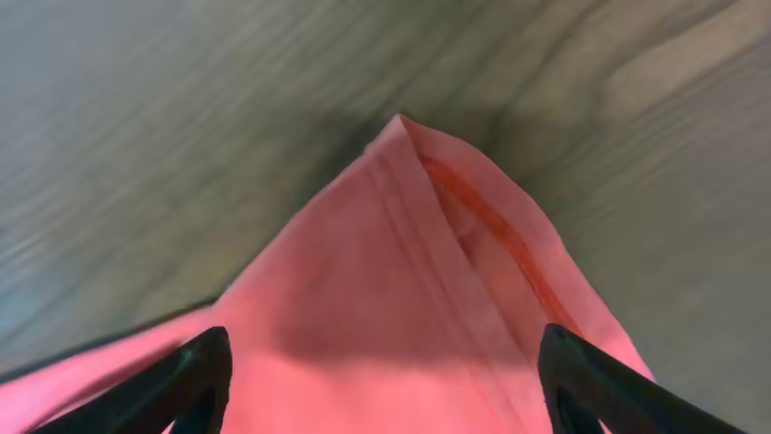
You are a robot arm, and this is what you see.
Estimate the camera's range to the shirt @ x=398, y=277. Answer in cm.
About 14.5 centimeters.
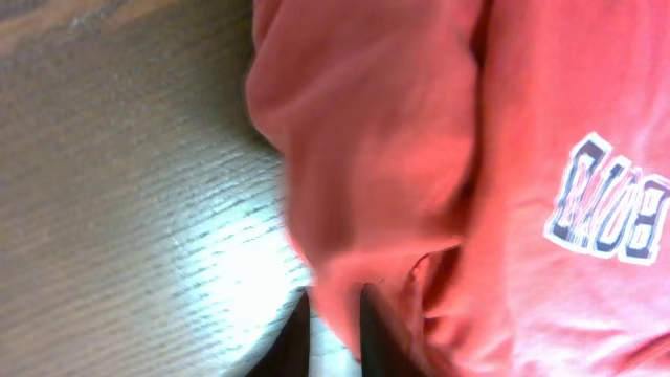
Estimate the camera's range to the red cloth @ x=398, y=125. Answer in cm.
About 11.6 centimeters.
